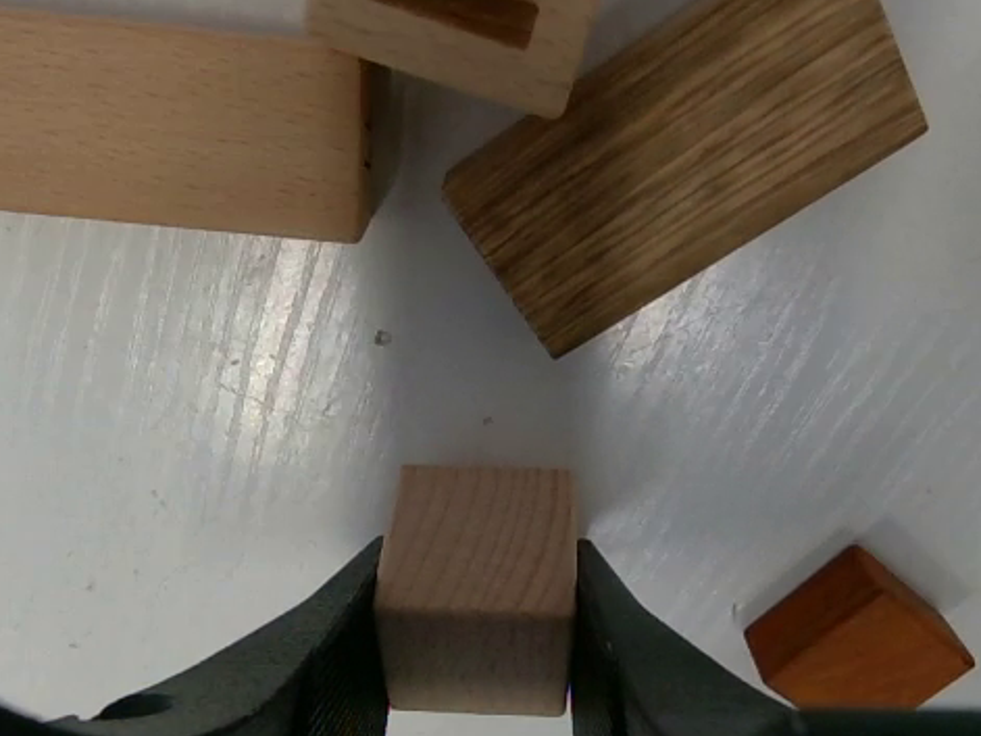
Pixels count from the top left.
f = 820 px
1. Does the brown oblong block at [478, 572] measure less than 1 centimetre from side to side?
no
2. depth from camera for the brown oblong block at [478, 572]
Report lengths in centimetres. Reply in plain English.
Somewhere near 12.5 centimetres.
